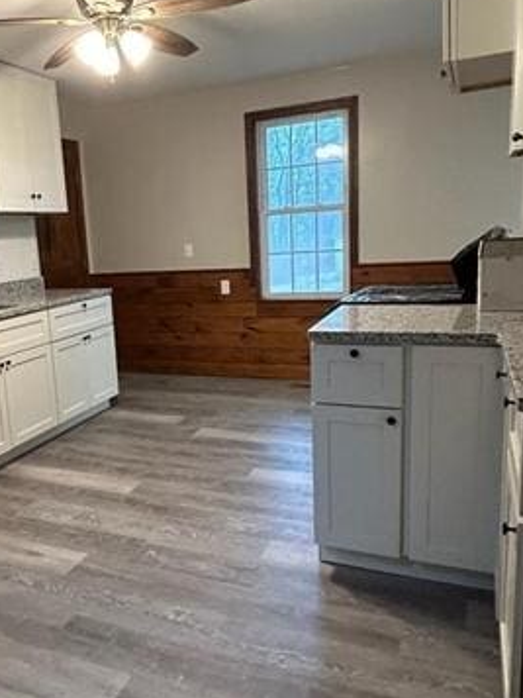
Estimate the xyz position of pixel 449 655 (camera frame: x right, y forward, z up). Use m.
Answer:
(0.54, 1.95, -0.92)

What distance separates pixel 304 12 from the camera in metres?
3.39

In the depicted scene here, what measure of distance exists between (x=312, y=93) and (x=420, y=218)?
1.24 meters

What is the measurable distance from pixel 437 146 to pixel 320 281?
4.17 ft

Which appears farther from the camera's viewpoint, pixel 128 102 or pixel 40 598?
pixel 128 102

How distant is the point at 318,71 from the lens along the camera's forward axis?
4.66 metres

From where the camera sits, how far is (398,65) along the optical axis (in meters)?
4.49

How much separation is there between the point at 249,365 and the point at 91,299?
160 cm

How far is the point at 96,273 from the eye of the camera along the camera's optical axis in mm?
5511

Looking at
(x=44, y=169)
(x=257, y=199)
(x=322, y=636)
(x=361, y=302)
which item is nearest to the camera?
(x=322, y=636)

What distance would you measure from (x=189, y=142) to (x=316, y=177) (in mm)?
1110

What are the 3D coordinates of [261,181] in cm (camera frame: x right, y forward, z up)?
(-5, 501, 137)

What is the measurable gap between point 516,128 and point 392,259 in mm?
2555

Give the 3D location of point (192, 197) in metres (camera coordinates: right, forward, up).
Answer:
(-0.62, 5.14, 1.30)

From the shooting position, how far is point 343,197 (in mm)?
4834

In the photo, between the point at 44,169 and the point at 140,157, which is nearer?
the point at 44,169

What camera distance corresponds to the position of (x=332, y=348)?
7.25 feet

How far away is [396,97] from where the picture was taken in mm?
4543

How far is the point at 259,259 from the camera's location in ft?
16.6

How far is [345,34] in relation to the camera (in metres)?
3.85

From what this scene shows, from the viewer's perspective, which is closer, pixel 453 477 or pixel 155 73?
pixel 453 477

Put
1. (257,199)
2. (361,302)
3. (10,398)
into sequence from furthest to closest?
(257,199), (10,398), (361,302)

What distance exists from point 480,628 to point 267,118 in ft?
13.0
